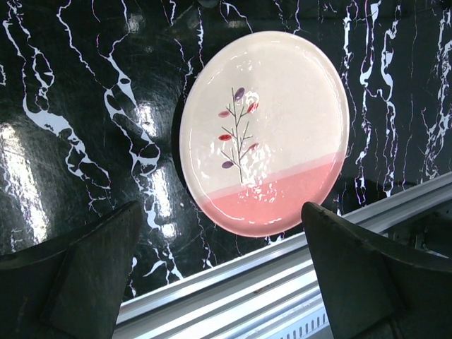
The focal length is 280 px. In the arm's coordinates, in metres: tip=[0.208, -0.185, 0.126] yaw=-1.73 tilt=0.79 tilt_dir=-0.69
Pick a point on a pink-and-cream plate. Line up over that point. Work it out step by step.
Pink-and-cream plate: pixel (264, 125)
Spot straight below the gripper: (165, 168)
Gap right in the picture: about 0.100 m
Gap up in the picture: about 0.038 m
Picture right, in the arm's axes = (cos(yaw), sin(yaw)) = (cos(-1.73), sin(-1.73)) = (-0.159, -0.987)
Picture up, in the arm's axes = (-sin(yaw), cos(yaw)) = (0.987, -0.159)
Move = gap right * picture right + gap up * picture up = 0.100 * (-0.159, -0.987) + 0.038 * (0.987, -0.159) = (0.022, -0.105) m
Goal = tip + move = (0.208, -0.185) + (0.022, -0.105) = (0.230, -0.290) m
Length of the move = sqrt(0.022^2 + (-0.105)^2) = 0.107 m
Lined up before moving (within 0.02 m)? 0.107 >= 0.02, so no
